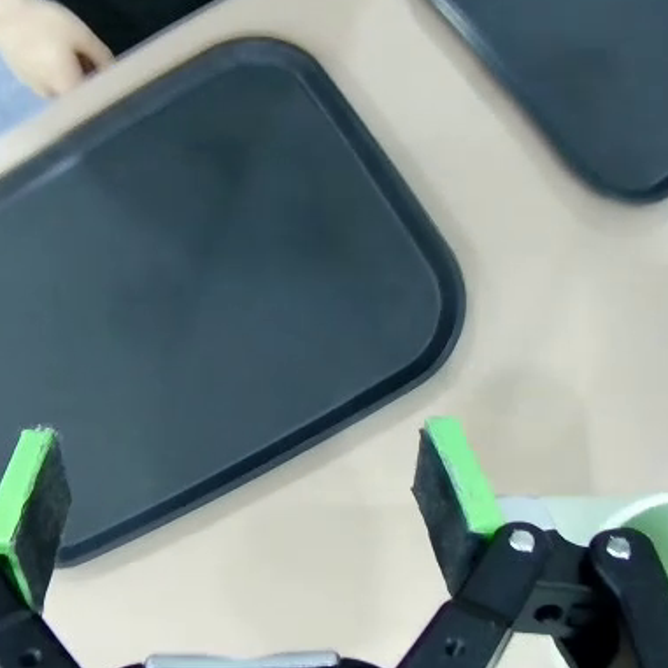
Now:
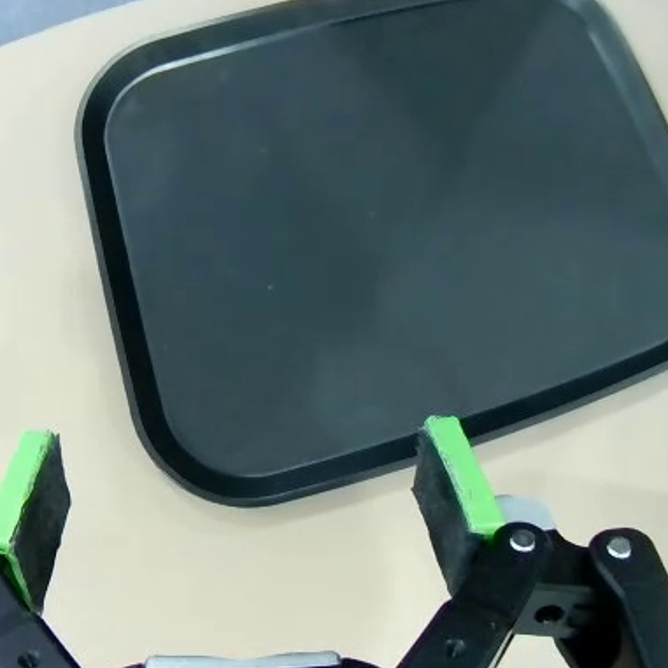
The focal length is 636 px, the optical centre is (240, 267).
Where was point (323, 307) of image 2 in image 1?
[91, 400]
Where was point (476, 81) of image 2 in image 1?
[190, 172]
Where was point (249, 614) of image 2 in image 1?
[96, 646]
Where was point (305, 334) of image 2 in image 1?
[82, 424]
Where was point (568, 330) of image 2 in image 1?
[303, 372]
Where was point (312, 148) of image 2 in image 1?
[65, 273]
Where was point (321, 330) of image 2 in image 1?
[93, 418]
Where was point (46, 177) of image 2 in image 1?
out of view
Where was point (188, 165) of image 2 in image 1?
out of view
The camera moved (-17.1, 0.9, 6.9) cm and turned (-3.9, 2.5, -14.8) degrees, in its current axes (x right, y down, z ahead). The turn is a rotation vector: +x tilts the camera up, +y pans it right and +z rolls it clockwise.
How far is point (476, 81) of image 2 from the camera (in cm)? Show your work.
Same point in image 1: (190, 172)
Lens distortion: too large to triangulate
Depth by eye ≈ 35.0 cm
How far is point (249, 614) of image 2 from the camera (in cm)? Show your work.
Same point in image 1: (96, 646)
Lens distortion: too large to triangulate
Depth by eye ≈ 29.5 cm
